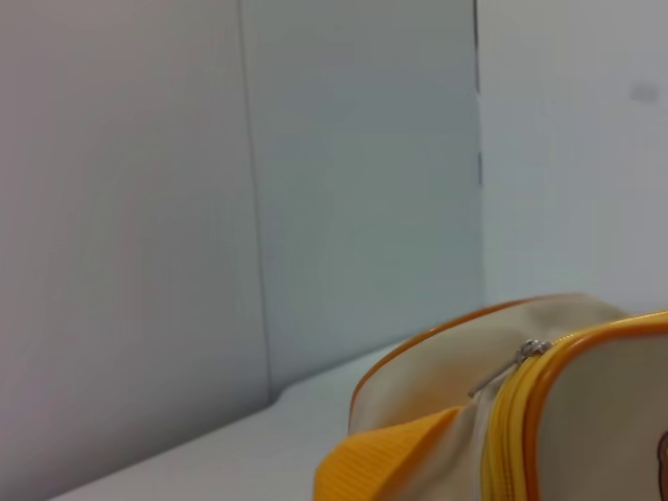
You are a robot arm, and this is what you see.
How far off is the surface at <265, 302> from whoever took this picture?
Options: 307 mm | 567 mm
567 mm

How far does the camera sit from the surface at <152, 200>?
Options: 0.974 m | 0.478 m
0.478 m

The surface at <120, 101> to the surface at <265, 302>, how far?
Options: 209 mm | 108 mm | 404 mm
209 mm

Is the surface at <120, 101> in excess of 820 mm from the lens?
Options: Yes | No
No

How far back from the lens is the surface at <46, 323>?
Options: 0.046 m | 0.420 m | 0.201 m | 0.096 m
0.420 m

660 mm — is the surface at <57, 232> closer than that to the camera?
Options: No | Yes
Yes

